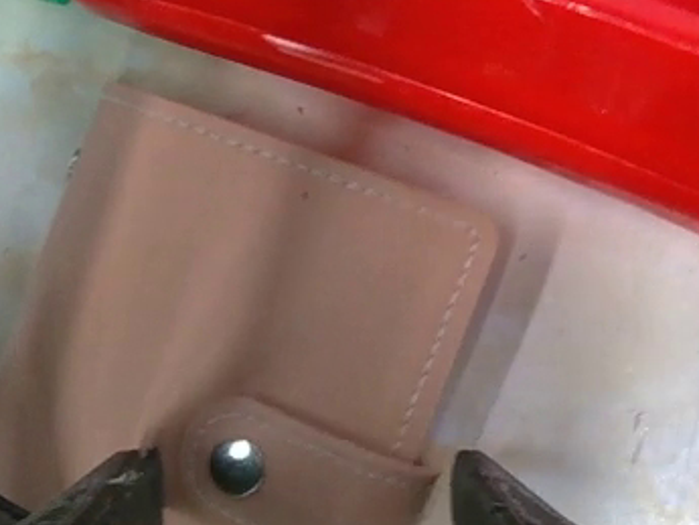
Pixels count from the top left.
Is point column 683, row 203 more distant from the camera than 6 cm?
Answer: yes
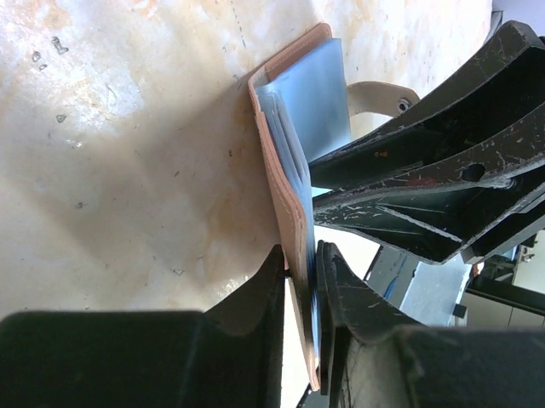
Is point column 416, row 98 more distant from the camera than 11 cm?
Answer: yes
